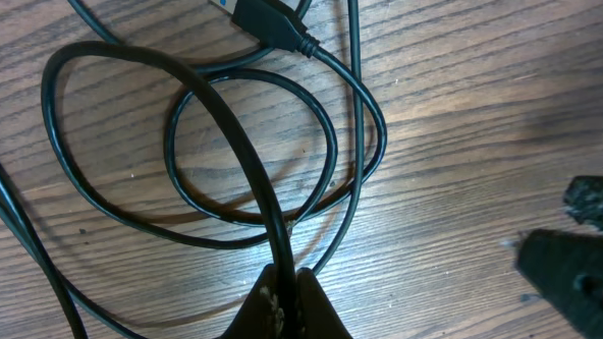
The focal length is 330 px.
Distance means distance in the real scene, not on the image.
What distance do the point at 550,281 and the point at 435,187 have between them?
0.092 m

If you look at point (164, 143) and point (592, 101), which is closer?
point (164, 143)

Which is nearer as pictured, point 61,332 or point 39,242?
point 39,242

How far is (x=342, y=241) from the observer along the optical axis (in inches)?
7.62

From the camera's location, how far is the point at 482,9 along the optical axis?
152 mm

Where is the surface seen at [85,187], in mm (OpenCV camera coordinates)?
(-104, 9, 156)

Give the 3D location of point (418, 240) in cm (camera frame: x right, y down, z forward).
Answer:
(7.0, 4.3, 20.2)

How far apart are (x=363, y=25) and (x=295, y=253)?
4.93 inches

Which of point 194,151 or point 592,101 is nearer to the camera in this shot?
point 194,151

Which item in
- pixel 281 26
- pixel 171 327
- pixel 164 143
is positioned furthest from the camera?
pixel 171 327

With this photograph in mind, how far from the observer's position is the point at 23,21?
0.126 meters

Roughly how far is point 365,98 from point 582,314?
10.6cm

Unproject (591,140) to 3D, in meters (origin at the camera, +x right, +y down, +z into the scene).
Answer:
(0.166, -0.016, 0.191)

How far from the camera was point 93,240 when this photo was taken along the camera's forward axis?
0.169m

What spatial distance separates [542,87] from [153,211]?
8.32 inches

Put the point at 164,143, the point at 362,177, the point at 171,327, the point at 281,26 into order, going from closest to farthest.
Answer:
the point at 281,26
the point at 164,143
the point at 362,177
the point at 171,327

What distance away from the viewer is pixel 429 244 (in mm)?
205

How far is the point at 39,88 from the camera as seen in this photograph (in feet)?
0.448

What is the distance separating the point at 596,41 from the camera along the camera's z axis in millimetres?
167

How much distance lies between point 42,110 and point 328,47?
12.9cm

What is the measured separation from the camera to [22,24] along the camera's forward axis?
0.127 m

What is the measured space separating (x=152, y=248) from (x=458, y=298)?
200 mm

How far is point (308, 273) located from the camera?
85 mm
